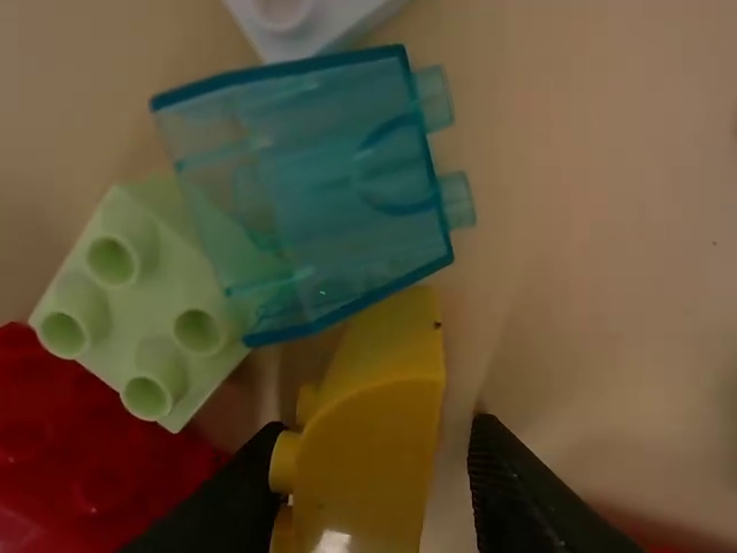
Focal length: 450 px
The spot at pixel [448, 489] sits 10 cm from the camera.
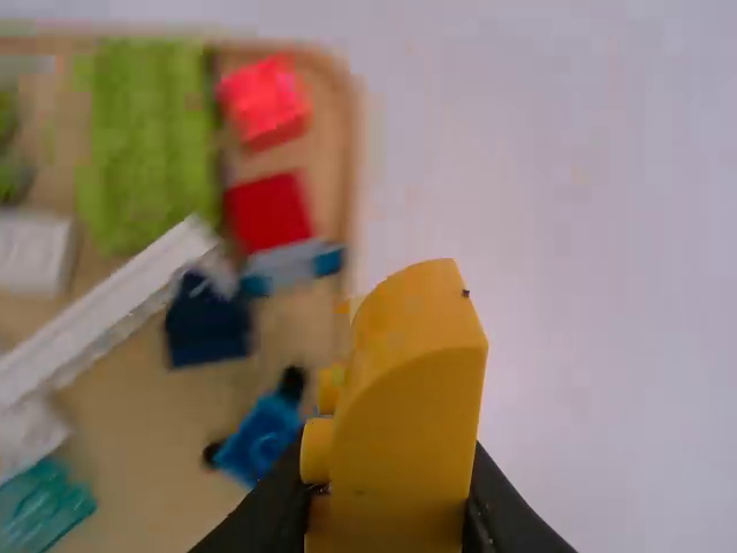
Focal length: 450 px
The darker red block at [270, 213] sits 19 cm from the camera.
